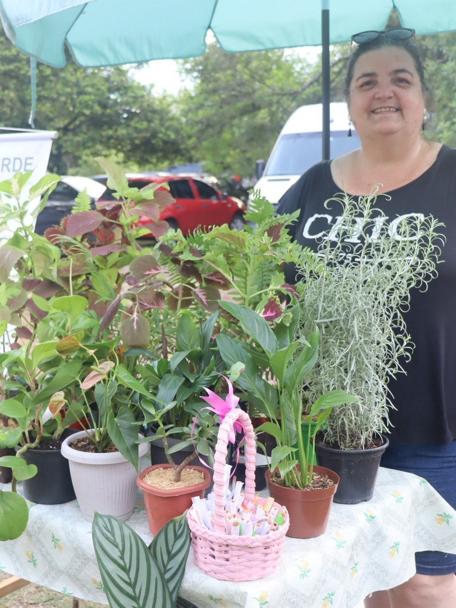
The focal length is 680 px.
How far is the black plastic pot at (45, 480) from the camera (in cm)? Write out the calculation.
Opposite edges: (48, 450), (48, 504)
Actual size ≈ 10.4 cm
Size in pixels = 504 - 450 = 54 px
Distance = focal length · actual size / size in pixels = 680 · 10.4 / 54 = 131.0 cm
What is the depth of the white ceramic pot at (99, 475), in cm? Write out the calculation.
Opposite edges: (90, 429), (90, 521)
Actual size ≈ 16.6 cm
Size in pixels = 521 - 429 = 92 px
Distance = focal length · actual size / size in pixels = 680 · 16.6 / 92 = 122.7 cm
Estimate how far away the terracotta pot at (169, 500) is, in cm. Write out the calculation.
Opposite edges: (148, 526), (211, 475)
Actual size ≈ 13.6 cm
Size in pixels = √((211 - 148)² + (526 - 475)²) = 81 px
Distance = focal length · actual size / size in pixels = 680 · 13.6 / 81 = 114.2 cm
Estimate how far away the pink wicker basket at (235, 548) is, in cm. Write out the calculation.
Opposite edges: (248, 415), (194, 562)
Actual size ≈ 23.7 cm
Size in pixels = √((248 - 194)² + (562 - 415)²) = 157 px
Distance = focal length · actual size / size in pixels = 680 · 23.7 / 157 = 102.6 cm
